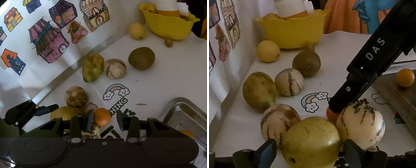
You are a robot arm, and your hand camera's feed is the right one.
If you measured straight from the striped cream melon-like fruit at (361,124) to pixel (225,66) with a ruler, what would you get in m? 0.21 meters
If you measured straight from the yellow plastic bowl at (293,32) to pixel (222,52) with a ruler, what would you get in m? 0.24 meters
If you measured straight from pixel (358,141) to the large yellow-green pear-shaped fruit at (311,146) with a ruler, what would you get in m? 0.05 meters
